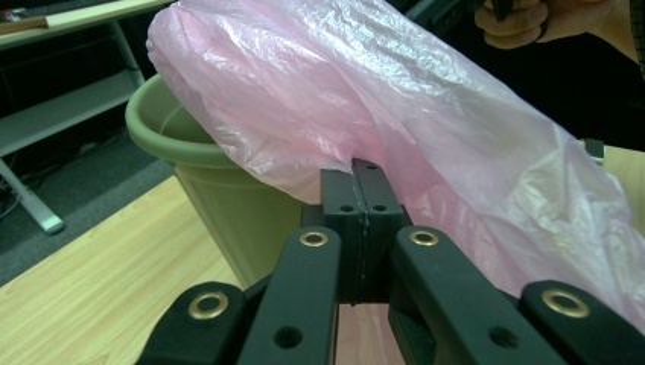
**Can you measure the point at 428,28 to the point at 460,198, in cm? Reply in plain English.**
The straight-line distance between the point at 428,28 and the point at 460,198 is 13.3 centimeters.

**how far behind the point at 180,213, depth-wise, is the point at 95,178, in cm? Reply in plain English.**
The point at 95,178 sits deeper in the scene than the point at 180,213, by 127.9 centimeters.

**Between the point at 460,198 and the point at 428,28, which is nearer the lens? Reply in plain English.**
In the depth comparison of the point at 428,28 and the point at 460,198, the closer one is the point at 460,198.

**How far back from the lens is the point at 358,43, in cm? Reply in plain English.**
Looking through the camera, the point at 358,43 is about 12.5 centimeters away.

